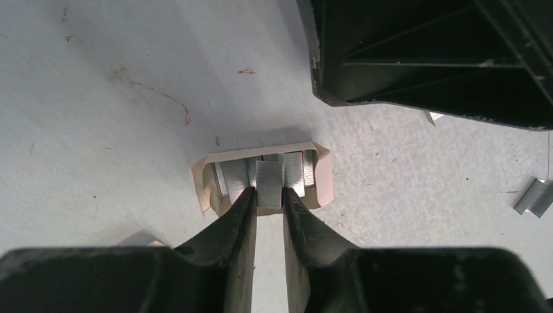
Can you see whether the spot at pixel column 191, row 220 or the spot at pixel column 162, row 143 is farther from the camera?

The spot at pixel column 191, row 220

Can you see whether the spot at pixel column 320, row 51 or the spot at pixel column 86, row 65 is farther from the camera?

The spot at pixel column 86, row 65

Can you see whether the spot at pixel column 303, row 119 or the spot at pixel column 476, row 224 is farther from the camera?

The spot at pixel column 476, row 224

How far do you reckon the spot at pixel column 476, row 224 is from the spot at pixel column 191, row 220? Give it in centimeters.

17.2 cm

what is distance of the spot at pixel column 237, row 168 to the camera
Give it in centimeters.

15.3 cm

